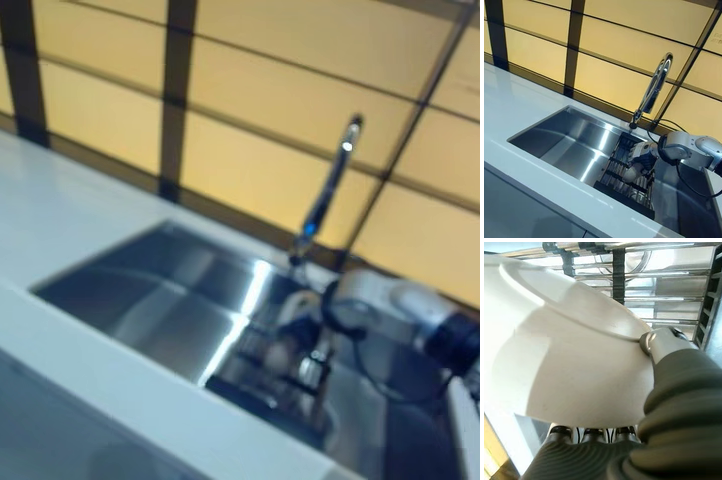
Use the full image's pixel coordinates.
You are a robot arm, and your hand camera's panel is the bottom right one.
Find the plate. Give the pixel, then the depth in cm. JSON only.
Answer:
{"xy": [551, 341], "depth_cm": 7.8}

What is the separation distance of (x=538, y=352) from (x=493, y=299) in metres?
0.037

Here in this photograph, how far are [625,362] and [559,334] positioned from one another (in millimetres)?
40

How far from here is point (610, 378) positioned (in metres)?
0.081

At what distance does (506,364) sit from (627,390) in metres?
0.061

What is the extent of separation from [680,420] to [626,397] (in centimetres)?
4.0

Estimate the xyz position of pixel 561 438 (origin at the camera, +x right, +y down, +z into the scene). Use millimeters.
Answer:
(-23, 42, 83)

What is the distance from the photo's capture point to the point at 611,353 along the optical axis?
8.6 centimetres

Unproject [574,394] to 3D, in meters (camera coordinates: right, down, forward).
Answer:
(-0.014, 0.016, 0.074)

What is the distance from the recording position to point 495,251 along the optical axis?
23.0 centimetres

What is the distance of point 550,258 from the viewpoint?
0.802ft

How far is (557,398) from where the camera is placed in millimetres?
72

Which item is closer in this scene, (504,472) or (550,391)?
(550,391)

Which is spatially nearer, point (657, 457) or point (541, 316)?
point (657, 457)

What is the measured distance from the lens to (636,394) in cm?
8.7

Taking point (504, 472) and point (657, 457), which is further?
point (504, 472)

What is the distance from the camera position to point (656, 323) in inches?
9.24

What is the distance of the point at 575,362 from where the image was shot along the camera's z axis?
7.7cm
